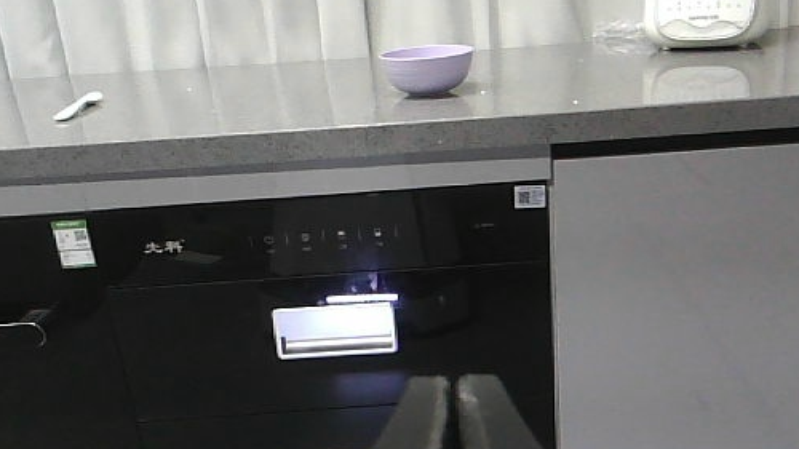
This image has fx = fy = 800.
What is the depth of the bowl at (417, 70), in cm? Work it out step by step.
Physical span ≈ 11.1 cm
Edges: (385, 70), (467, 70)
Span in the image = 467 - 385 = 82 px
Distance = focal length × physical span / span in the image = 800 × 11.1 / 82 = 108.3 cm
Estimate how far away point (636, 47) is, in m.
1.416
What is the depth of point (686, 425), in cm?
113.3
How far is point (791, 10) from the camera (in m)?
1.532
